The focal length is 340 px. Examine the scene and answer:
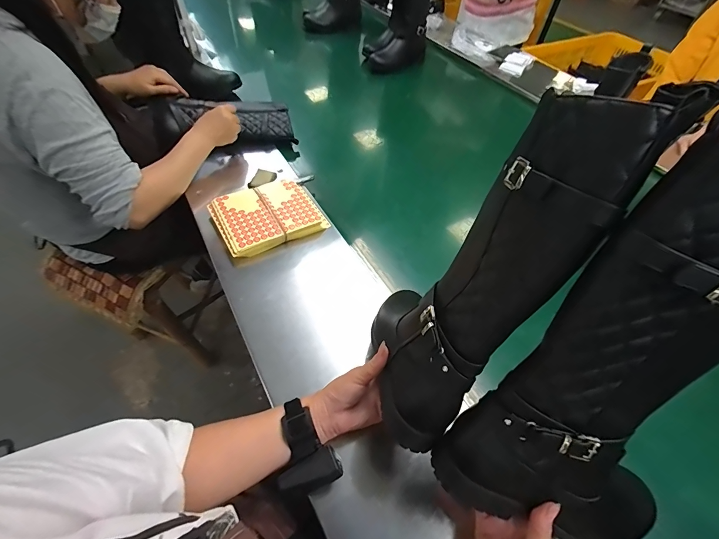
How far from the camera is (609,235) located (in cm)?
23.5

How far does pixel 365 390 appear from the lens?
0.431 metres

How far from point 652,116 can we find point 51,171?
772 millimetres

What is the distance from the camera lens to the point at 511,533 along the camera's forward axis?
0.352 metres

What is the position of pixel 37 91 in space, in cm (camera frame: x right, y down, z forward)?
(-47.9, -26.5, 50.2)

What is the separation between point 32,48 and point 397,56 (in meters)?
1.077

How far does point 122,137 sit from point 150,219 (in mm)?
198

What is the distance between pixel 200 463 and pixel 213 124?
672 mm

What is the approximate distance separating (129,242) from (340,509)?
741 mm

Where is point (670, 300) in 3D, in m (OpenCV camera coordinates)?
(0.215, 0.021, 0.232)

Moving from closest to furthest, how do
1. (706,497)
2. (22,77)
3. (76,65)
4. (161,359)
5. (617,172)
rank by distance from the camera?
(617,172) → (22,77) → (76,65) → (706,497) → (161,359)

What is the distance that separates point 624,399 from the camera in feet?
0.920

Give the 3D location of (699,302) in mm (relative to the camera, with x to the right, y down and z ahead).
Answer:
(233, 22, 230)

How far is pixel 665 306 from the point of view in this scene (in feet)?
0.772

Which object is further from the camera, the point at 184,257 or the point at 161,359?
the point at 161,359

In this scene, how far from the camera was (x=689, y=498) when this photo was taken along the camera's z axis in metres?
0.889

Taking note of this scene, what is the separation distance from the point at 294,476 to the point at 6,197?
2.336 ft

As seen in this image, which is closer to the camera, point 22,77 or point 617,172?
point 617,172

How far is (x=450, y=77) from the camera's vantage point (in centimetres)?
140.3

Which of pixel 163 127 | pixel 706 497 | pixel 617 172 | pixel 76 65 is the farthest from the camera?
pixel 706 497

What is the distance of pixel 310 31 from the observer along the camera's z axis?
146.1cm

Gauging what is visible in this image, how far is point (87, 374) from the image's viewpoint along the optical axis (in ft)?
6.191

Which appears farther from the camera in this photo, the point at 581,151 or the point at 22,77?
the point at 22,77
